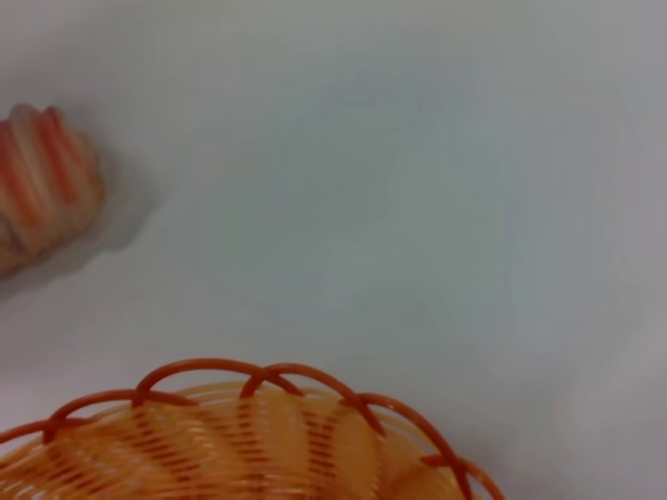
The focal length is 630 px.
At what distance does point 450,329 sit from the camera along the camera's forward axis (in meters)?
0.24

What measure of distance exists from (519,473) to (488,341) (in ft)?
0.15

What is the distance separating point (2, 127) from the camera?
26.7 cm

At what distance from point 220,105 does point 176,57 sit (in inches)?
1.58

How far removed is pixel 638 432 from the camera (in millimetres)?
214

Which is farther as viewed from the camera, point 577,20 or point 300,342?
point 577,20

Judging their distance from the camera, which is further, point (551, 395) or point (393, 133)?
point (393, 133)

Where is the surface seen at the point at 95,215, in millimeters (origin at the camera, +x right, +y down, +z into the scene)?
(-105, -16, 272)

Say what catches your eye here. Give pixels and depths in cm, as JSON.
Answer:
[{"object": "bread", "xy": [42, 182], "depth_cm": 25.9}]

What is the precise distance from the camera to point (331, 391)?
229 mm

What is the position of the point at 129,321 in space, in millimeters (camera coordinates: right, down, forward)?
(-84, 28, 253)

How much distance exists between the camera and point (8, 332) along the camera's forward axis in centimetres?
25.7

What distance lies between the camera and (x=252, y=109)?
0.29m

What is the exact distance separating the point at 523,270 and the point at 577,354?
3.7 cm

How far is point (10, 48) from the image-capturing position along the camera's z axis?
32.8 cm

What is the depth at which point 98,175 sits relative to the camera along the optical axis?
0.895 feet

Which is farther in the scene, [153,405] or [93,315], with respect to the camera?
[93,315]

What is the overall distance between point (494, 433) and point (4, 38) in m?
0.31
